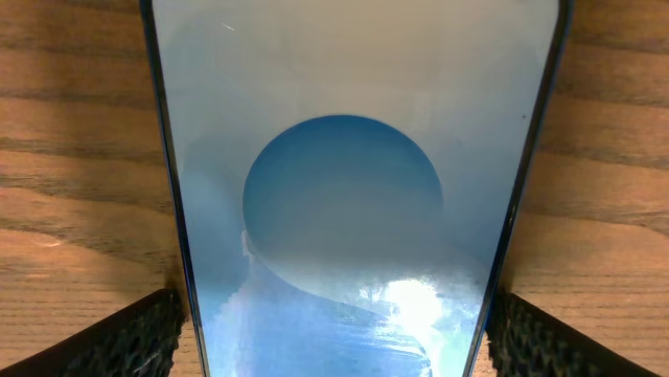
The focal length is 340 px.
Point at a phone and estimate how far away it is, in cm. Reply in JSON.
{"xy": [351, 109], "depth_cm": 6.4}
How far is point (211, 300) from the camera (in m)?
0.08
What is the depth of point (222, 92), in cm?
6.3
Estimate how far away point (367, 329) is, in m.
0.09
